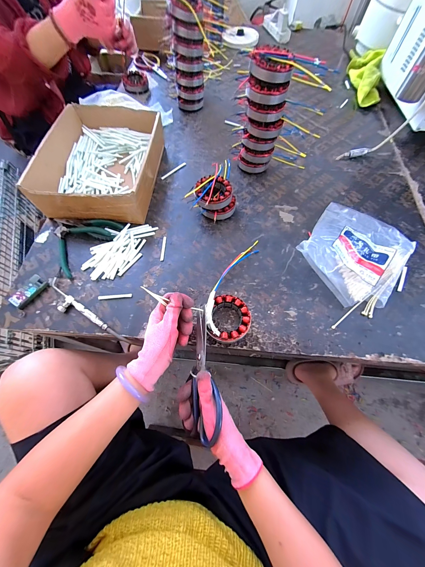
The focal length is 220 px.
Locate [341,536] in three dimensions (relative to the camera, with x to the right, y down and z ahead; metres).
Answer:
(0.196, 0.382, 0.324)

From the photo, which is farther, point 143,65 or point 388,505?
point 143,65

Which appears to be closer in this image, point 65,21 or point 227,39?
point 65,21

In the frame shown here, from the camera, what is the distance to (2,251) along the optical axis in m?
0.730

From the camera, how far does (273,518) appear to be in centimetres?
26.8

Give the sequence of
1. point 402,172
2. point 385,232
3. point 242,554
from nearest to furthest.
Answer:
point 242,554
point 385,232
point 402,172

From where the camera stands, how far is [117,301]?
429 millimetres

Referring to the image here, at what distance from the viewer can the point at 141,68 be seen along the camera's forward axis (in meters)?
0.821

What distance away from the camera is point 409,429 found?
31.13 inches

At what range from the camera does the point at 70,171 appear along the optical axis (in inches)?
21.61

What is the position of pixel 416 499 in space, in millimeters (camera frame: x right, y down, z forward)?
(318, 335, 333)

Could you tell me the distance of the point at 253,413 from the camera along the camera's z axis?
2.707ft

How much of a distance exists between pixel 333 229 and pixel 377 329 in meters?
0.222

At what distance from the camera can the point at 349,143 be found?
26.04 inches

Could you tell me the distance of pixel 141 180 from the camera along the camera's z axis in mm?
461

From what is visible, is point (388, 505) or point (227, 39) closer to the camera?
point (388, 505)

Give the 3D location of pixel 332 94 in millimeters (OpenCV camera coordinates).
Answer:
(424, -666, 767)

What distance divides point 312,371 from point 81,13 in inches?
43.15

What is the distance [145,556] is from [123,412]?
15.3 cm

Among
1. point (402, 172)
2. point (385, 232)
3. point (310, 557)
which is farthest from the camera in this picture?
point (402, 172)

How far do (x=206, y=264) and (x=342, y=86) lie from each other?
2.969 ft

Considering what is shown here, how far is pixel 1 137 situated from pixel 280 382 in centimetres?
142.4

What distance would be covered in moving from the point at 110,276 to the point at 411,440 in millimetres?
1148
